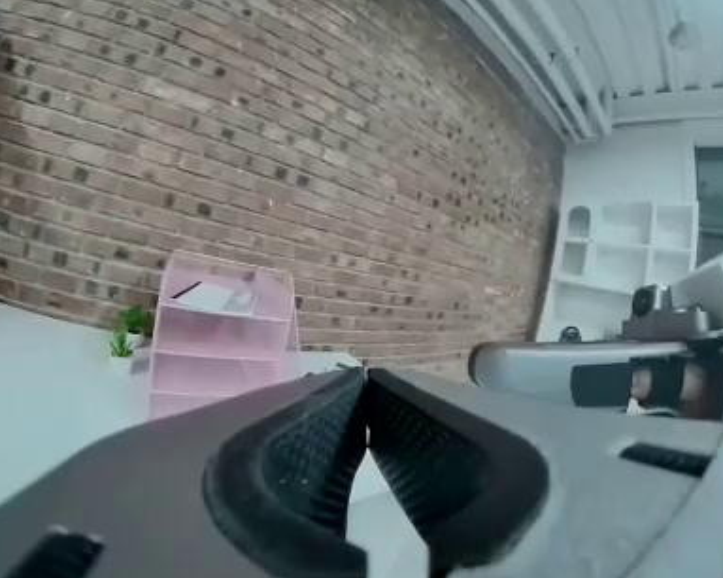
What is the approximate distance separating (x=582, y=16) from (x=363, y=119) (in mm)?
1730

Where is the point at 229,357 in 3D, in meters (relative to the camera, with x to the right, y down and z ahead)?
(-0.226, 0.125, 0.471)

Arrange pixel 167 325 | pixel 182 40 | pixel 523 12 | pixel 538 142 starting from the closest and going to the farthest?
pixel 167 325 < pixel 182 40 < pixel 523 12 < pixel 538 142

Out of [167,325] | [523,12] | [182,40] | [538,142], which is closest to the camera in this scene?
[167,325]

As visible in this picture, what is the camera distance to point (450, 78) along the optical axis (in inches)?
44.27

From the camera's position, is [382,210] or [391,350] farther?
[391,350]

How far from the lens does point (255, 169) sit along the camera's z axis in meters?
0.78

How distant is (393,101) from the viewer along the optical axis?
982mm

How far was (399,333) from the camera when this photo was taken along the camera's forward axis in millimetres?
1297

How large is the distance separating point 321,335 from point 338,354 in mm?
97

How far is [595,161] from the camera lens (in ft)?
6.02

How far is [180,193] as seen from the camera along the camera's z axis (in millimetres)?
679

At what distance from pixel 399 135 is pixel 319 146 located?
14.67 inches

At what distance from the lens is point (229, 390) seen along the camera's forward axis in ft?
1.65

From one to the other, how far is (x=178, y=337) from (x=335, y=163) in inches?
29.29

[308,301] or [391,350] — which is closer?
[308,301]

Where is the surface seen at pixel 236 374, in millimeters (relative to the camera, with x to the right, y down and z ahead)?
(-231, 167, 515)

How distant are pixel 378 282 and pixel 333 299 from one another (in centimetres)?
21.0

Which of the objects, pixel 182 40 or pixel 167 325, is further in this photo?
pixel 182 40

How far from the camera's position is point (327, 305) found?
104.6 cm

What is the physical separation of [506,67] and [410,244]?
56.80 inches

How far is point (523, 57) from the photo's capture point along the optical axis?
1.23 metres

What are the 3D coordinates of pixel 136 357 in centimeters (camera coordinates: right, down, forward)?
(-54.5, 19.1, 60.0)
